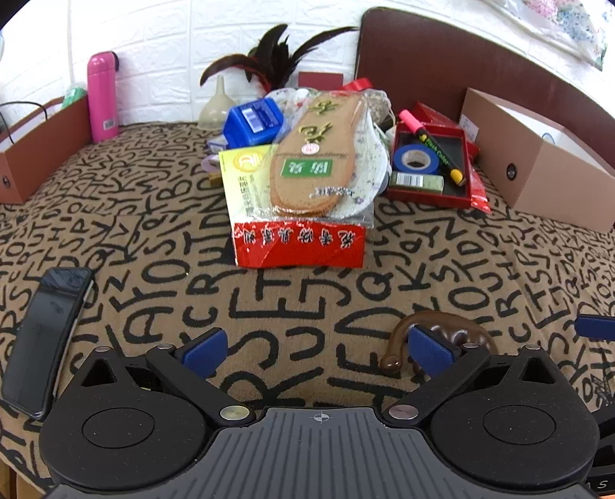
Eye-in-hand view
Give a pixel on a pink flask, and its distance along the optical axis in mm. 102,96, 373 millimetres
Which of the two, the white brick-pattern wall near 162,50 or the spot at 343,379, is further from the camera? the white brick-pattern wall near 162,50
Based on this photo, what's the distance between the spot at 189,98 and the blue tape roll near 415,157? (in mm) 455 millimetres
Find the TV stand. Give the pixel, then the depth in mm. I can't spot any TV stand.
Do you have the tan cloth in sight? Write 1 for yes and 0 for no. 1
